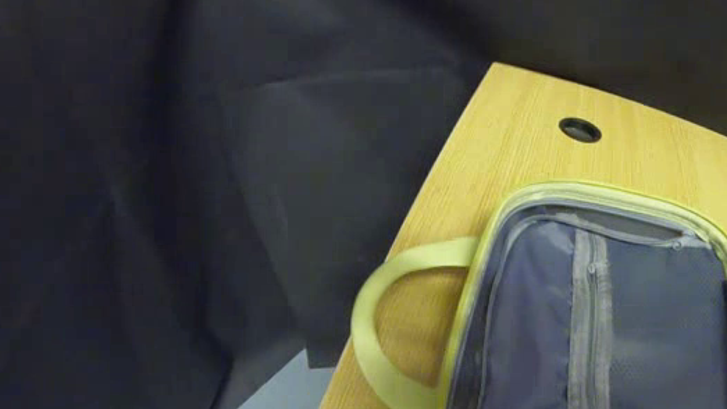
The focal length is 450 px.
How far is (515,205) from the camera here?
1.086 feet

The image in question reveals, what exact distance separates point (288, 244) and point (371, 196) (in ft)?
0.70

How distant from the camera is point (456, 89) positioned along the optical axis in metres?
0.65

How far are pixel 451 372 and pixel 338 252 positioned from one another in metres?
0.69

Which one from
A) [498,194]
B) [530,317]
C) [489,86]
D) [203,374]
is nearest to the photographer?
[530,317]

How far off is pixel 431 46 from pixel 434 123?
0.465 ft

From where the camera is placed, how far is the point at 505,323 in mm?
265

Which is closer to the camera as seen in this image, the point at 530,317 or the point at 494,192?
the point at 530,317

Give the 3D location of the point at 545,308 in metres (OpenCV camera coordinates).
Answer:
(0.123, 0.079, 0.275)

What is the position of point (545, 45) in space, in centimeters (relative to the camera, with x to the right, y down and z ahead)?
(23.5, -26.6, 55.6)

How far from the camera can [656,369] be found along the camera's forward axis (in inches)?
8.86

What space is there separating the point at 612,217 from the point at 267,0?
614 mm

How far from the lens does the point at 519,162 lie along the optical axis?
1.535ft

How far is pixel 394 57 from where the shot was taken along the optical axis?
26.18 inches

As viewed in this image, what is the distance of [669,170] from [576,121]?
0.14 metres

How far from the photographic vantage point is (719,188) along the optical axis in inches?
16.94

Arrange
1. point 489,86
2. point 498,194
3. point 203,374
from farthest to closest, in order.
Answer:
point 203,374 → point 489,86 → point 498,194

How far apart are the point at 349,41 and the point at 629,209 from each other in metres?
0.52

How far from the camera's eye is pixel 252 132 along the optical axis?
754 mm

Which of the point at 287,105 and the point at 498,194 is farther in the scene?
the point at 287,105

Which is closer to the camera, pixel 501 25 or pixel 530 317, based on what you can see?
pixel 530 317

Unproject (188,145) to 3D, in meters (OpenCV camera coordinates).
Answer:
(-0.315, -0.127, 0.747)

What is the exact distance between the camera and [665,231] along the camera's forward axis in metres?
0.31
